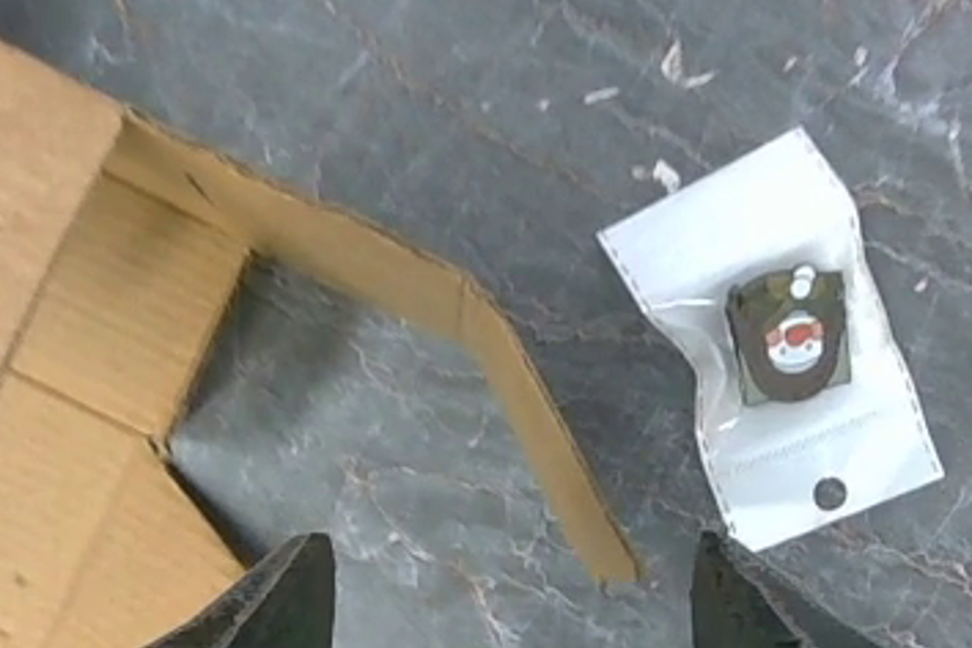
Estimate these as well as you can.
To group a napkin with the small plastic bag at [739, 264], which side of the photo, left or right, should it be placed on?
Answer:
Right.
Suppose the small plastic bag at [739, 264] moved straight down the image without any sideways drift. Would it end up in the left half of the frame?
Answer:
No.
